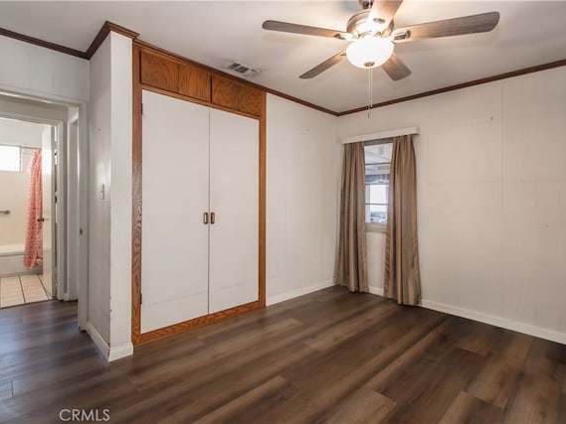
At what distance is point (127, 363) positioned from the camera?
2.22 metres

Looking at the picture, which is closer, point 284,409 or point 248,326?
point 284,409

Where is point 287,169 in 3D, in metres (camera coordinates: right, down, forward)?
(0.07, -0.55, 3.76)

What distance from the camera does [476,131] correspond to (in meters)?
3.14

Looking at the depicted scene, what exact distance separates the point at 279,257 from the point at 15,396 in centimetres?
252

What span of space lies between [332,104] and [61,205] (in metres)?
3.75

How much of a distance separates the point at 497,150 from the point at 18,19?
4.29 meters

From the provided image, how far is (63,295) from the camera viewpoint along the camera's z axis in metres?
3.67

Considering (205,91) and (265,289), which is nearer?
(205,91)

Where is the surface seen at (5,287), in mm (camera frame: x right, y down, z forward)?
(-3841, 1046, 4081)

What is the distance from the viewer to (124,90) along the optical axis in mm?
2329

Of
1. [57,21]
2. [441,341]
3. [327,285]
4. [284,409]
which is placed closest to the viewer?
[284,409]

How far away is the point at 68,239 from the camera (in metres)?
3.57

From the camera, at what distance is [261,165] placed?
342 cm

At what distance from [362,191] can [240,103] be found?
2.02 metres

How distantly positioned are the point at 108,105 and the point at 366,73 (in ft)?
7.97

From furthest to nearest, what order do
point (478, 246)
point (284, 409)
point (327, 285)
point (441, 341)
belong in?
point (327, 285) → point (478, 246) → point (441, 341) → point (284, 409)

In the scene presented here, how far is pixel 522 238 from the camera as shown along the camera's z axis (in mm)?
2866

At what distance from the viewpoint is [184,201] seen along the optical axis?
2754mm

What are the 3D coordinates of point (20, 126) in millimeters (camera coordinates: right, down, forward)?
(-4515, -1472, 5068)

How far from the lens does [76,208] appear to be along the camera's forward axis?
137 inches

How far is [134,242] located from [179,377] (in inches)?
43.5

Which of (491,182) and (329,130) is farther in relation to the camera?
(329,130)
